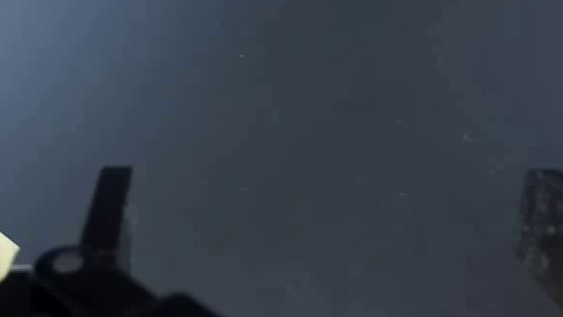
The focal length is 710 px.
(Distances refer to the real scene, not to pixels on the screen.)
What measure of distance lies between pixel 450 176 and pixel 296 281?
0.452ft

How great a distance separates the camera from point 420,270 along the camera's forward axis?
553 millimetres

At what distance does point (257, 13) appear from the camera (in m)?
0.44

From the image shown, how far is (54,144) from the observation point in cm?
47.2

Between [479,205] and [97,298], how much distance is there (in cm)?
45.3

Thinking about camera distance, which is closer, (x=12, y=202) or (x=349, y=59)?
(x=349, y=59)

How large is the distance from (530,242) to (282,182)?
342mm

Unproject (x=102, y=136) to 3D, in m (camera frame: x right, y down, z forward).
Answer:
(-0.121, -0.015, 0.472)

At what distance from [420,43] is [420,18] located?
17mm

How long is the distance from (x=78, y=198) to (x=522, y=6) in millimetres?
318

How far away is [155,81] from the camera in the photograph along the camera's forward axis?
45.5cm

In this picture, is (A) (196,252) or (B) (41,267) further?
(A) (196,252)

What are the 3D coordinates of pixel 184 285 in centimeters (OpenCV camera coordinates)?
(-7.4, 9.6, 54.5)

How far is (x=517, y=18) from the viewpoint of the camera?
457 millimetres

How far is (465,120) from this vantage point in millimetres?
490

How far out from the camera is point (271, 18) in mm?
441

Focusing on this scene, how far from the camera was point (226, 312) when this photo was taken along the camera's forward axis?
22.12 inches

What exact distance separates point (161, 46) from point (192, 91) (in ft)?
0.12

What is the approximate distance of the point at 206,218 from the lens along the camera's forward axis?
20.25 inches

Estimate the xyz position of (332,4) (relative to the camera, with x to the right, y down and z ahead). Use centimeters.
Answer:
(3.1, -9.5, 44.1)

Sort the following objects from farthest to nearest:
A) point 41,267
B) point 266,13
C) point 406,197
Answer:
point 406,197 > point 266,13 > point 41,267

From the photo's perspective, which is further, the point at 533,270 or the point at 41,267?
the point at 533,270

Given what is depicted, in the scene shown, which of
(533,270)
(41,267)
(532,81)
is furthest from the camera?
(532,81)
